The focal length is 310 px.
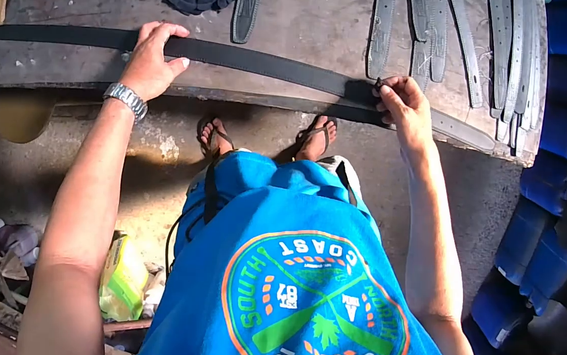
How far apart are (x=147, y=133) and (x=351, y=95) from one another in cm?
103.2

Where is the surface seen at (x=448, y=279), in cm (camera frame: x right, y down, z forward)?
(22.8, 13.0, 35.8)

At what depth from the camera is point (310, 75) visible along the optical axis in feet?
1.52

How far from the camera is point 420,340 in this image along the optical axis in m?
0.25

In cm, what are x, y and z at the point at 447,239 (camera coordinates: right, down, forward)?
(22.8, 8.0, 37.5)

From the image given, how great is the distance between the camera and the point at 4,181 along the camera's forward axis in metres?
1.26

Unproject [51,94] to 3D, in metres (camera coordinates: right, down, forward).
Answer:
(-0.604, -0.229, 0.636)

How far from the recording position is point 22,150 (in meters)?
1.18

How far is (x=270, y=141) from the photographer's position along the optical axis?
4.217 feet

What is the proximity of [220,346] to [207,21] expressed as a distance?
1.439ft

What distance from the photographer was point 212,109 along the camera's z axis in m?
1.22

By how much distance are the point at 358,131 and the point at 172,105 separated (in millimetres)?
788

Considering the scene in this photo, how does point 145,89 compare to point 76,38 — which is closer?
point 145,89

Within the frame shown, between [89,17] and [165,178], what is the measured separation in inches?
39.82

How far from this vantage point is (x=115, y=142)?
32.7 centimetres

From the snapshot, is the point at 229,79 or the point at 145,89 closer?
the point at 145,89

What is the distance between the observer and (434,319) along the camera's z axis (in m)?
0.35

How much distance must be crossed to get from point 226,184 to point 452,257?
1.224 feet

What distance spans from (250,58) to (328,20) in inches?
5.52

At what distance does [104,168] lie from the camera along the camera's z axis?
31.3cm
